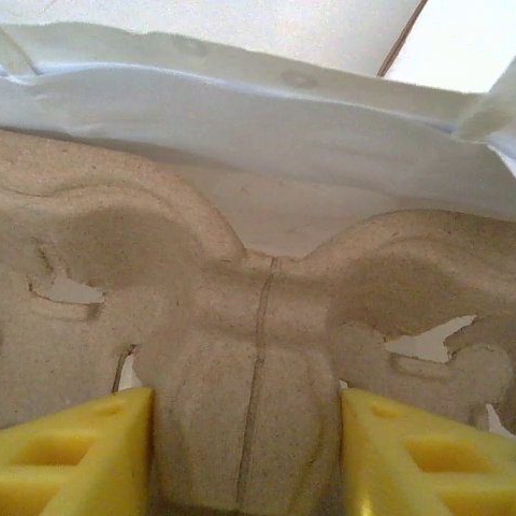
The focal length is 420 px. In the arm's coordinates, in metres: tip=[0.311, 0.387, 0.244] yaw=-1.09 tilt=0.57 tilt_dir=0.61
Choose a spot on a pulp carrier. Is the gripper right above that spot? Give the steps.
Pulp carrier: pixel (254, 323)
Spot straight below the gripper: (246, 409)
Offset right in the image ≈ 0.002 m
Offset up in the image ≈ 0.019 m
Image right, in the arm's axes = (cos(yaw), sin(yaw)) = (cos(-1.09), sin(-1.09)) = (0.462, -0.887)
Image up, in the arm's axes = (-sin(yaw), cos(yaw)) = (0.887, 0.462)
Move = offset right · image right + offset up · image up = 0.002 · (0.462, -0.887) + 0.019 · (0.887, 0.462) = (0.018, 0.007) m
New position = tip + move = (0.311, 0.387) + (0.018, 0.007) = (0.329, 0.394) m
Distance to move = √(0.018² + 0.007²) = 0.019 m
Lined up (within 0.02 m)? 0.019 < 0.02, so yes
